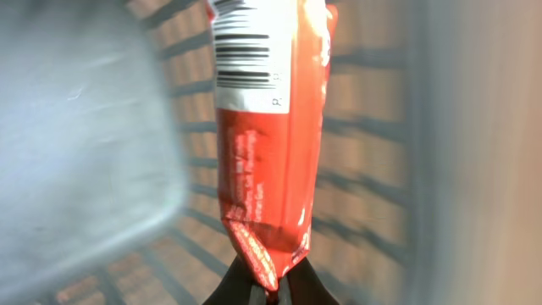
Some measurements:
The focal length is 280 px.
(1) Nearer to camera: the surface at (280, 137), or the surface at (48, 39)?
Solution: the surface at (280, 137)
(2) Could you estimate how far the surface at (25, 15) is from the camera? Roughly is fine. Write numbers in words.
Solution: eighteen centimetres
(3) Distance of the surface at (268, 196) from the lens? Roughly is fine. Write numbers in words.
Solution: six centimetres
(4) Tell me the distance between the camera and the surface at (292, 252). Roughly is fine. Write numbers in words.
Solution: six centimetres
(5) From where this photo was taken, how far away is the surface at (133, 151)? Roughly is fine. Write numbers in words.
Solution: twenty-four centimetres
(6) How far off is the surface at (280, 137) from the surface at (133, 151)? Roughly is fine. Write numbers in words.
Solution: twenty-two centimetres
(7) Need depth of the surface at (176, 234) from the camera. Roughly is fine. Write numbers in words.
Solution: twenty-five centimetres
